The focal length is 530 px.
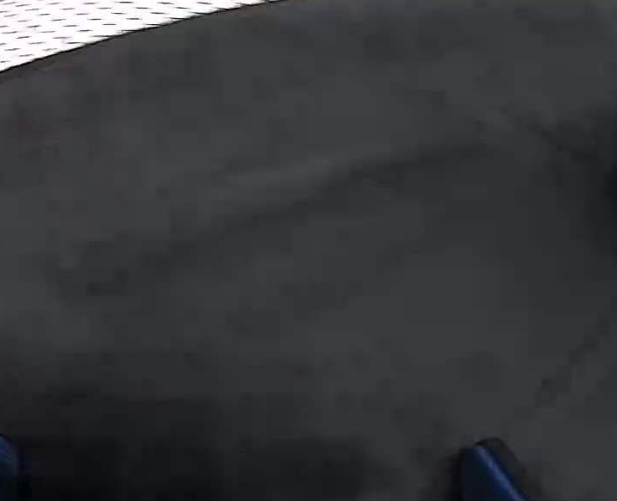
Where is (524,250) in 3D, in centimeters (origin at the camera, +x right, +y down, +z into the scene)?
(6.6, -0.1, 15.5)

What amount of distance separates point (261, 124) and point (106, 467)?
0.366 ft

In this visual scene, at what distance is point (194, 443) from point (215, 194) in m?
0.070

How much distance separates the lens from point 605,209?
171 millimetres

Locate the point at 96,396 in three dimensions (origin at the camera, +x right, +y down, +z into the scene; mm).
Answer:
(-49, 34, 114)

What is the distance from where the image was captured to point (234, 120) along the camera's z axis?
167 millimetres

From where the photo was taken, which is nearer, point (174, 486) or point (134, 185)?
point (174, 486)

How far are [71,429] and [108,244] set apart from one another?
0.168ft

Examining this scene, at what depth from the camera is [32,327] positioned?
0.121m

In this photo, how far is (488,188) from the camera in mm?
167

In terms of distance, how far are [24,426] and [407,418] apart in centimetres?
9.1

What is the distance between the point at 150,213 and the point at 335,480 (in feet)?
0.281

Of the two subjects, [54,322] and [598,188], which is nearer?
[54,322]

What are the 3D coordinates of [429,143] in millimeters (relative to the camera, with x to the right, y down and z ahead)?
(41, -36, 174)

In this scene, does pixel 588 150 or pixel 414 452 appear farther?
pixel 588 150

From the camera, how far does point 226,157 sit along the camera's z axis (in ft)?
0.515

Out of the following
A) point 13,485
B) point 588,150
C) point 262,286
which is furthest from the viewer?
point 588,150

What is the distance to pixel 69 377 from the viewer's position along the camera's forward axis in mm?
116

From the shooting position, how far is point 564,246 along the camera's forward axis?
15.9 centimetres

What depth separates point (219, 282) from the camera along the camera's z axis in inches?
5.28

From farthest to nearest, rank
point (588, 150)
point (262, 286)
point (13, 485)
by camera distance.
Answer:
point (588, 150) → point (262, 286) → point (13, 485)

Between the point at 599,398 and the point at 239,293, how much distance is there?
104 mm

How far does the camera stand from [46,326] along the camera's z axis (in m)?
0.122
